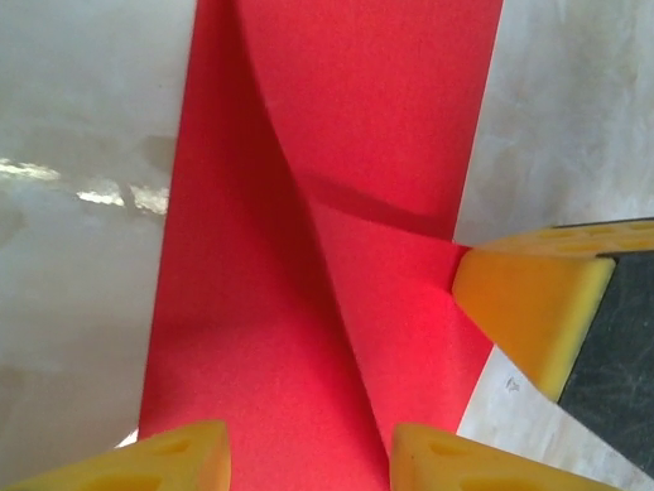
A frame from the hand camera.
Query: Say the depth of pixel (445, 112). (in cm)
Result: It's 14.4cm away.
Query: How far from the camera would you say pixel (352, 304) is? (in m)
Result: The camera is 0.132m from pixel (352, 304).
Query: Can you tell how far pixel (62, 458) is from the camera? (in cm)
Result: 8.6cm, roughly.
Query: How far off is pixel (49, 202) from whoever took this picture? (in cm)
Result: Roughly 7.8cm.
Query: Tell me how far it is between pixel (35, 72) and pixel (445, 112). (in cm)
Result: That's roughly 10.6cm.
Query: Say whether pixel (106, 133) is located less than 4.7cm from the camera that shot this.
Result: No
